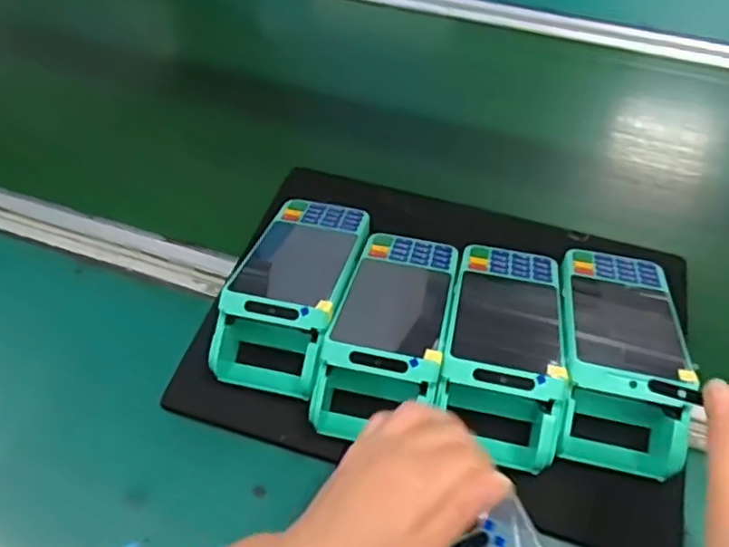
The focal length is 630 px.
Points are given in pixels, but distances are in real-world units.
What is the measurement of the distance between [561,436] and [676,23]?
1.422 meters

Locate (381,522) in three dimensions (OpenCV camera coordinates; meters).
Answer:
(0.008, 0.113, 0.284)

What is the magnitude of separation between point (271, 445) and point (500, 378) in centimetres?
15.8

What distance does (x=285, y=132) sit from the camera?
4.584ft

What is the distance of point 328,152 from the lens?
57.13 inches

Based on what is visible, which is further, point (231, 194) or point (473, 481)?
point (231, 194)

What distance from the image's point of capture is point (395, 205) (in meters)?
0.624

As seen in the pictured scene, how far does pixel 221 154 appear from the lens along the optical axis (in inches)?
54.31

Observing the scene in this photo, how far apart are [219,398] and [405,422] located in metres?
0.160

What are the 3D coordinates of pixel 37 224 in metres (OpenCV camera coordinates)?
(-0.317, -0.048, 0.609)

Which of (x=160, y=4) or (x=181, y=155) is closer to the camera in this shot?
(x=160, y=4)

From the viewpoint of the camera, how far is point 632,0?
146.2 centimetres

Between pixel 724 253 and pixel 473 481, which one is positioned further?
pixel 724 253

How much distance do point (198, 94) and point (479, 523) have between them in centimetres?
118.8

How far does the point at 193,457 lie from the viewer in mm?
428

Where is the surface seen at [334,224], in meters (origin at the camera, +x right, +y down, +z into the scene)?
(-0.025, -0.041, 0.518)

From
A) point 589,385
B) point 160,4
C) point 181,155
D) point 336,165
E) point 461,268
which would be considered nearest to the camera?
point 589,385

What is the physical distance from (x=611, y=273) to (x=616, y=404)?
4.08 inches

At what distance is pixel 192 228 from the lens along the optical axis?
1.378m

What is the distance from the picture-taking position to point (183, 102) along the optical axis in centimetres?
132.5

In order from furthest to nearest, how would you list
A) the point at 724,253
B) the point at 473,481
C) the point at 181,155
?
1. the point at 181,155
2. the point at 724,253
3. the point at 473,481

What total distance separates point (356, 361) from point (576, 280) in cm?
18.6

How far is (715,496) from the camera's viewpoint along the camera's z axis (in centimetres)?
28.8
